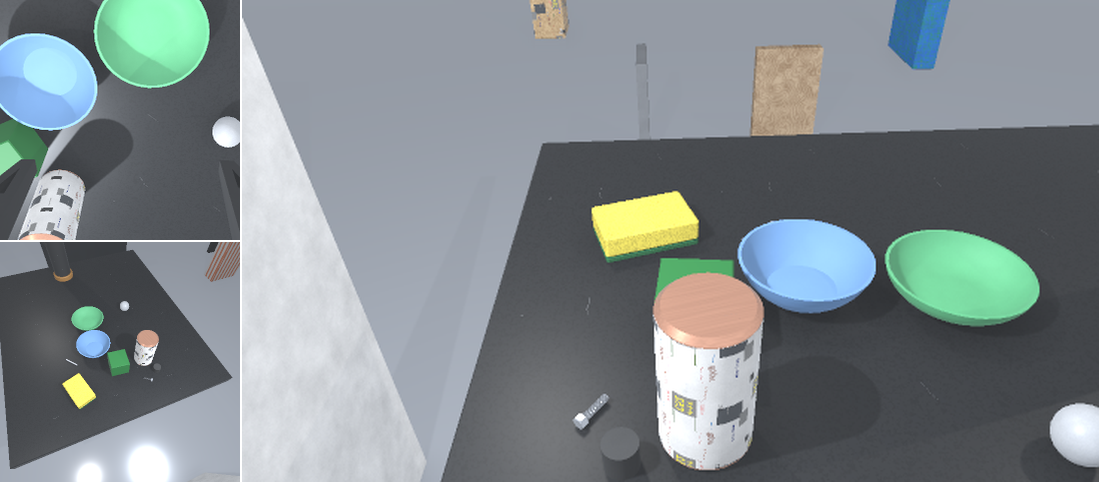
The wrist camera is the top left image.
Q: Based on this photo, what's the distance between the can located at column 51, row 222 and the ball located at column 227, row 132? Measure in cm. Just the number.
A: 23.8
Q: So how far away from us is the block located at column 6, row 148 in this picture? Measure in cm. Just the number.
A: 43.8
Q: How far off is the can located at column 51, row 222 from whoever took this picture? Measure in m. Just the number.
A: 0.441
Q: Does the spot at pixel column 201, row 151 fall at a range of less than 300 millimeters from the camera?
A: Nope
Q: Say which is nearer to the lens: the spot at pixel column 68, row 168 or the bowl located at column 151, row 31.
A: bowl located at column 151, row 31
